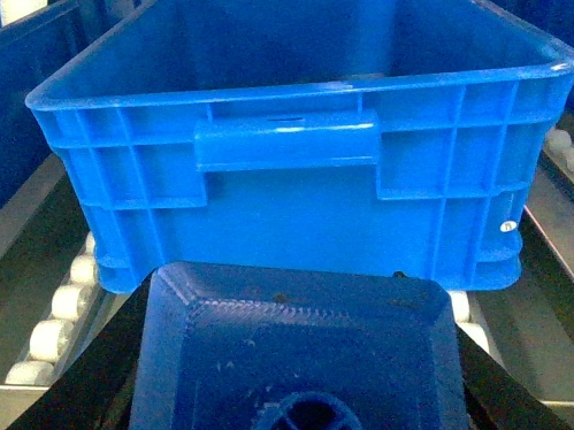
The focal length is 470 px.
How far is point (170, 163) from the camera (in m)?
0.286
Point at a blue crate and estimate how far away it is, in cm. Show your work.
Position in the image: (300, 159)
Endpoints: (34, 113), (563, 108)
Size in pixels = √((563 − 34)² + (113 − 108)²) = 529 px
Real size ≈ 30.1 cm
Distance from the camera = focal length × real size / size in pixels = 470 × 30.1 / 529 = 26.7 cm
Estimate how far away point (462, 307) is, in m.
0.319
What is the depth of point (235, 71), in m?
0.686
